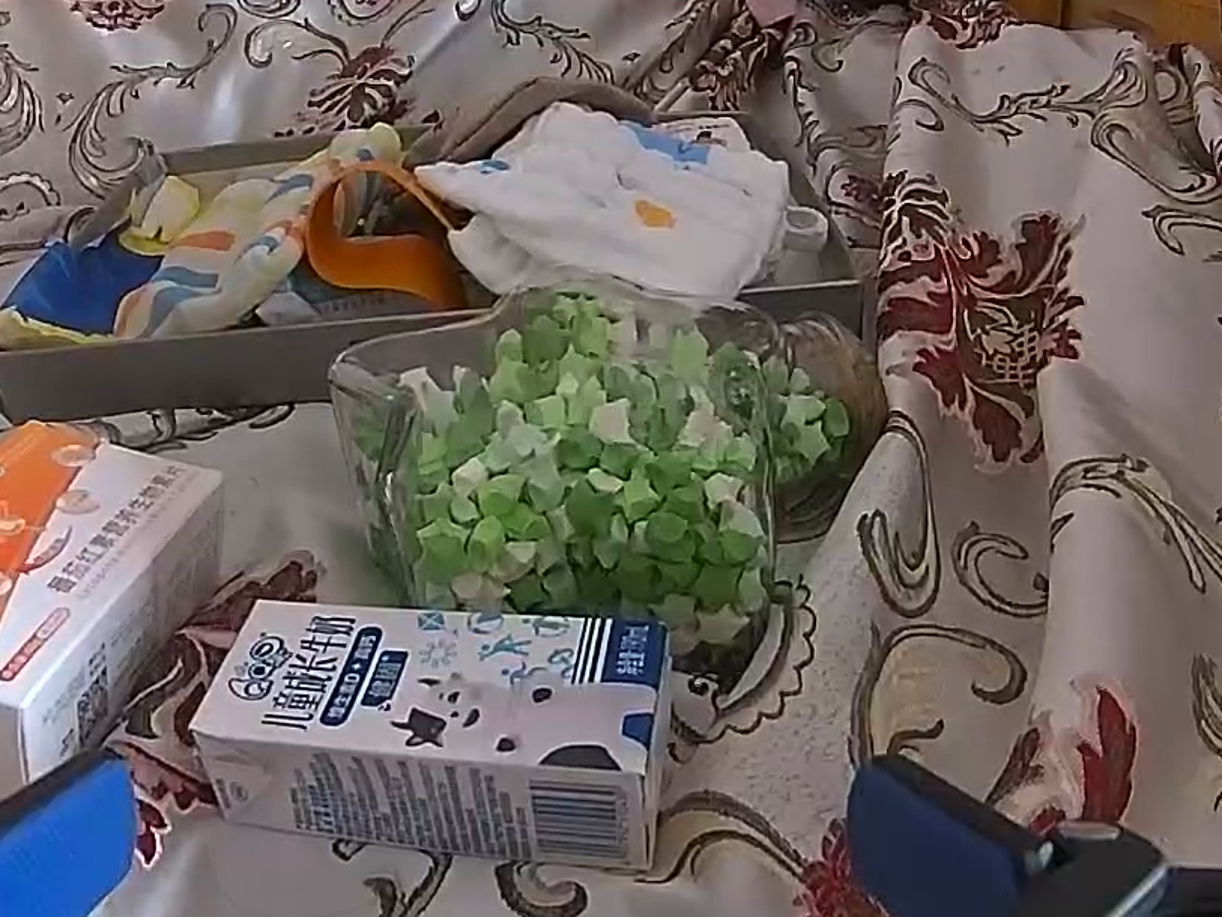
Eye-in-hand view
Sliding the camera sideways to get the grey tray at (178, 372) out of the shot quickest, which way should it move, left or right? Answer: Right
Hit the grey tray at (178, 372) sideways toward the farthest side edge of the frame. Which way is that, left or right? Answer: Right
